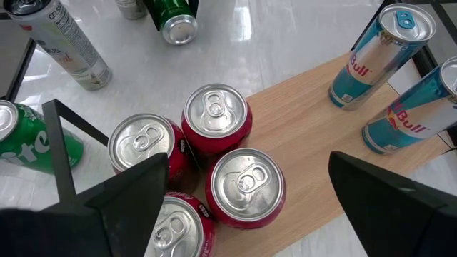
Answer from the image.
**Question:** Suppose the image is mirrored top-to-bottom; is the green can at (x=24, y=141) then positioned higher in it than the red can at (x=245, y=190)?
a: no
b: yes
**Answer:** a: no

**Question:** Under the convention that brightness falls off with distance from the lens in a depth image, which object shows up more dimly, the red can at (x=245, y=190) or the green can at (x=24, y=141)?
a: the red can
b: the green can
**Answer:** b: the green can

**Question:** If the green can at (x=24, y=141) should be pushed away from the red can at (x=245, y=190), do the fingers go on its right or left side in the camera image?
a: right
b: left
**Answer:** a: right

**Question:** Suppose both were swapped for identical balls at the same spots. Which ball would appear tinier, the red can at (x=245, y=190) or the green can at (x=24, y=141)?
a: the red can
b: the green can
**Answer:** b: the green can

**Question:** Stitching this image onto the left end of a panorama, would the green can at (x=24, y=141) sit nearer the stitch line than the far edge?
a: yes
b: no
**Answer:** b: no

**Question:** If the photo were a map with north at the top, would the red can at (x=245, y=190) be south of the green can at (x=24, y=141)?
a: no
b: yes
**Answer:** b: yes

